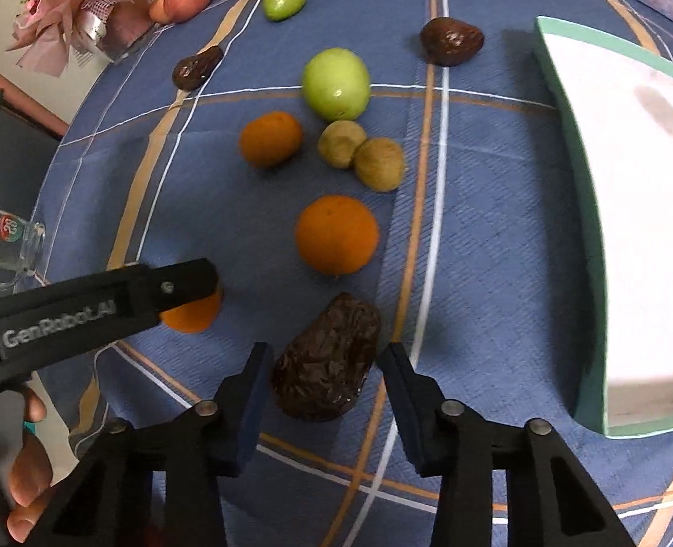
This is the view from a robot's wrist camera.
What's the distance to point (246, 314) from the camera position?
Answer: around 152 mm
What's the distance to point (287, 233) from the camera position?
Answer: around 155 mm
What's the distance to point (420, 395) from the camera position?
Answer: around 84 mm
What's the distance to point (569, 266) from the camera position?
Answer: around 110 mm
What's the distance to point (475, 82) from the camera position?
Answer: around 142 mm
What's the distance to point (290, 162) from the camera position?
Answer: around 165 mm
